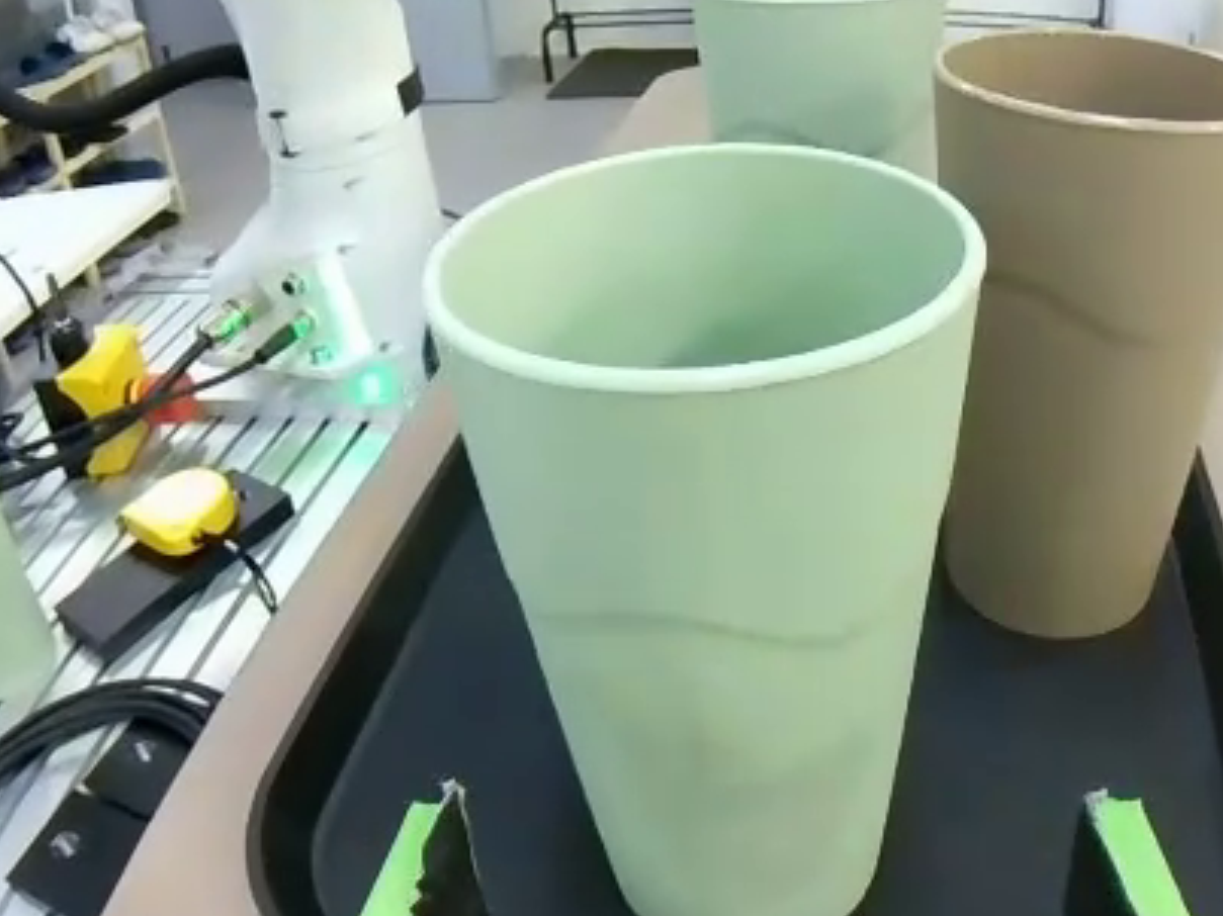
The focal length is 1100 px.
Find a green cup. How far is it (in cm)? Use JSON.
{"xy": [726, 283], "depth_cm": 20.7}
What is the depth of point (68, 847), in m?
0.414
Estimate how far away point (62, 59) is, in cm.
250.6
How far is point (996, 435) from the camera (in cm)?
27.6
